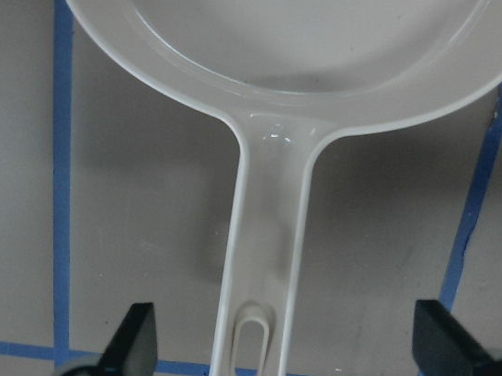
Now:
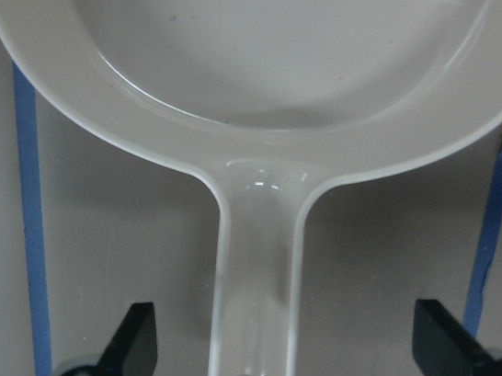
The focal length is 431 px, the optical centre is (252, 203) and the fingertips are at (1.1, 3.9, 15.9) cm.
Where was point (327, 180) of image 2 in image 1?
[334, 132]
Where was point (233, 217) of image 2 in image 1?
[251, 160]
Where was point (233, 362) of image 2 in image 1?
[243, 292]
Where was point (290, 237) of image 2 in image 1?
[298, 184]
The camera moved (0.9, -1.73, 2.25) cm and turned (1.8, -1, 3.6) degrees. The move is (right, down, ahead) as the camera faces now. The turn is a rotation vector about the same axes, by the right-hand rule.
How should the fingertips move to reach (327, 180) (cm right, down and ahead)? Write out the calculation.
Same point in image 1: (334, 132)
Lens distortion: small
Without the rotation = (334, 132) rotated by (-1.8, 1, -3.6) degrees = (337, 140)
Disparity in y = 140 - 180 = -40 px
Pixels from centre = 140 - 203 = -63 px
Depth = (focal length · move down - pixels from centre · move ahead) / disparity = (431 · (-1.73) - (-63) · 2.25) / (-40) = (-745.63 - (-141.75)) / (-40) = -603.88 / (-40) = 15.1 cm
Right of the camera = (x - centre x) · depth / focal length = (327 - 252) · 15.1 / 431 = 2.6 cm
Down from the camera = (y - centre y) · depth / focal length = (180 - 203) · 15.1 / 431 = -0.8 cm
From the fingertips = (right, down, depth) - fingertips = (2.6, -0.8, 15.1) - (1.1, 3.9, 15.9) = (1.5, -4.7, -0.8) cm
Between the fingers? no
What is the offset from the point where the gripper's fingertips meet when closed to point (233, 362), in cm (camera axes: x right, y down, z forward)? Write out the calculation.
Same point in image 1: (243, 292)
Lens distortion: small
Without the rotation = (243, 292) rotated by (-1.8, 1, -3.6) degrees = (257, 306)
Disparity in y = 306 - 362 = -56 px
Pixels from centre = 306 - 203 = 103 px
Depth = (focal length · move down - pixels from centre · move ahead) / disparity = (431 · (-1.73) - 103 · 2.25) / (-56) = (-745.63 - 231.75) / (-56) = -977.38 / (-56) = 17.5 cm
Right of the camera = (x - centre x) · depth / focal length = (233 - 252) · 17.5 / 431 = -0.8 cm
Down from the camera = (y - centre y) · depth / focal length = (362 - 203) · 17.5 / 431 = 6.5 cm
From the fingertips = (right, down, depth) - fingertips = (-0.8, 6.5, 17.5) - (1.1, 3.9, 15.9) = (-1.9, 2.6, 1.6) cm
Between the fingers? no
